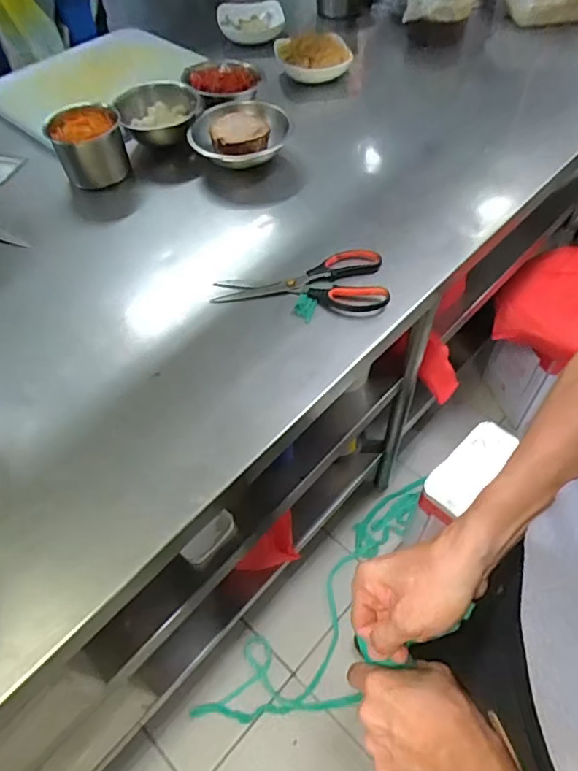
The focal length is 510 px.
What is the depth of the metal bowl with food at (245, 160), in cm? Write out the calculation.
Opposite edges: (186, 134), (288, 134)
True size across the line of sight ≈ 17.5 cm
Size in pixels = 288 − 186 = 102 px
Depth = focal length × true size / size in pixels = 510 × 17.5 / 102 = 87.5 cm
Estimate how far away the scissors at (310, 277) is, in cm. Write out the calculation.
Opposite edges: (211, 300), (389, 300)
True size across the line of sight ≈ 24.9 cm
Size in pixels = 389 − 211 = 178 px
Depth = focal length × true size / size in pixels = 510 × 24.9 / 178 = 71.3 cm
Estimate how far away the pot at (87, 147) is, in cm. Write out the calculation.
Opposite edges: (75, 105), (98, 191)
True size across the line of sight ≈ 15.1 cm
Size in pixels = √((98 − 75)² + (191 − 105)²) = 89 px
Depth = focal length × true size / size in pixels = 510 × 15.1 / 89 = 86.5 cm
